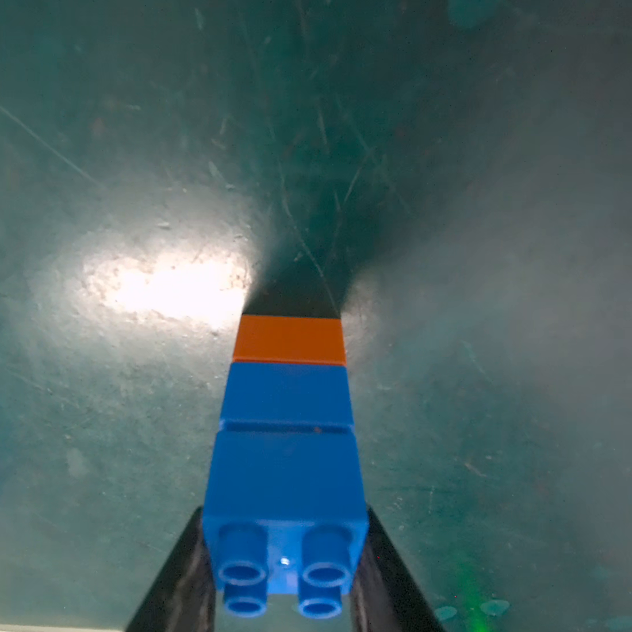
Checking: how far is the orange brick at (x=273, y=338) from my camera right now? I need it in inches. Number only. 4.4
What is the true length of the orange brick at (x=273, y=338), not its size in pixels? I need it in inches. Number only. 1.2
